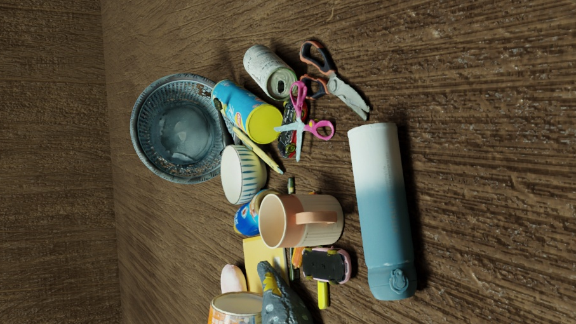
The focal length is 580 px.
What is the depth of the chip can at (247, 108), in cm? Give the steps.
Opposite edges: (211, 92), (279, 133)
True span across the line of sight ≈ 15.1 cm
Span in pixels = √((279 − 211)² + (133 − 92)²) = 79 px
Depth = focal length × true span / span in pixels = 580 × 15.1 / 79 = 110.9 cm
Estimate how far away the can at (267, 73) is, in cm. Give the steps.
Opposite edges: (243, 56), (289, 97)
True span across the line of sight ≈ 10.5 cm
Span in pixels = √((289 − 243)² + (97 − 56)²) = 62 px
Depth = focal length × true span / span in pixels = 580 × 10.5 / 62 = 98.2 cm
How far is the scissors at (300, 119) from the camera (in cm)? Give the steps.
Opposite edges: (300, 79), (300, 160)
True span across the line of sight ≈ 12.8 cm
Span in pixels = 160 − 79 = 81 px
Depth = focal length × true span / span in pixels = 580 × 12.8 / 81 = 91.7 cm
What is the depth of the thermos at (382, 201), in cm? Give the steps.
Opposite edges: (371, 124), (395, 300)
True span across the line of sight ≈ 22.5 cm
Span in pixels = √((395 − 371)² + (300 − 124)²) = 178 px
Depth = focal length × true span / span in pixels = 580 × 22.5 / 178 = 73.3 cm
